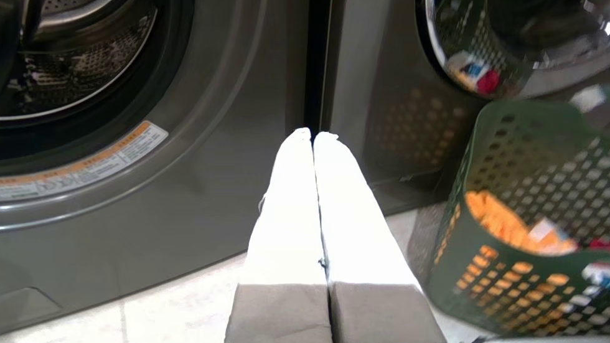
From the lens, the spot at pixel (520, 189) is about 76.3 cm away.
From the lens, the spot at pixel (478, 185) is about 78.4 cm away.
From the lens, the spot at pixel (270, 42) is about 44.8 cm away.
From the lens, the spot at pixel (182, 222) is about 63.0 cm away.
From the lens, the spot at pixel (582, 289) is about 50.2 cm away.
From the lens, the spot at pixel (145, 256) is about 65.4 cm away.
